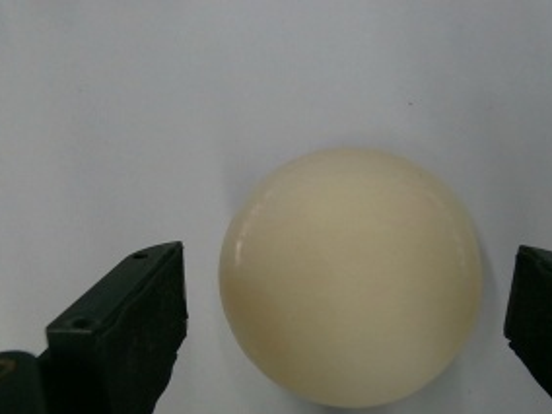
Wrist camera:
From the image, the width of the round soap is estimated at 64 millimeters.
